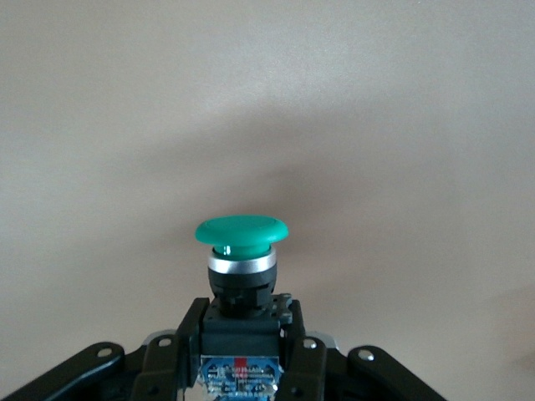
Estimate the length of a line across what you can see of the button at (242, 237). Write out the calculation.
Actual span: about 3.7 cm
Edges: (196, 237), (285, 237)
Apparent span = 285 - 196 = 89 px
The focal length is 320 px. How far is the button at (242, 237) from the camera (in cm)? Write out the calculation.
Depth = focal length * actual span / apparent span = 320 * 3.7 / 89 = 13.3 cm
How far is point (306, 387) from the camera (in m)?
0.088
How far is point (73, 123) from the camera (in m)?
0.285
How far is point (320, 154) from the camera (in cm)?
29.0
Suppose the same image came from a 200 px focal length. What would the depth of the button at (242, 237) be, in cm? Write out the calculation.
Depth = focal length * actual span / apparent span = 200 * 3.7 / 89 = 8.3 cm
